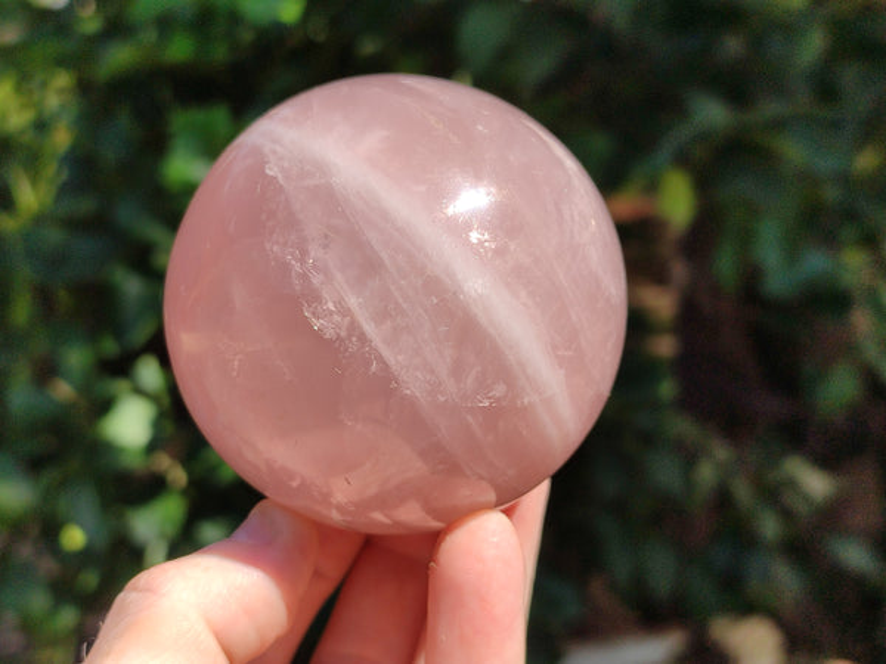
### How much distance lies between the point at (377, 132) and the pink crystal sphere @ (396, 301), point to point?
Around 2.8 centimetres

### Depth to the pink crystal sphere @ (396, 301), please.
Around 19.6 centimetres

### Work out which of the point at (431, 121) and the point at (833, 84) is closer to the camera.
The point at (431, 121)

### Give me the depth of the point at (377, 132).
Around 20.3 centimetres

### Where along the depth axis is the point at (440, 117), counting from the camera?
Around 20.7 centimetres

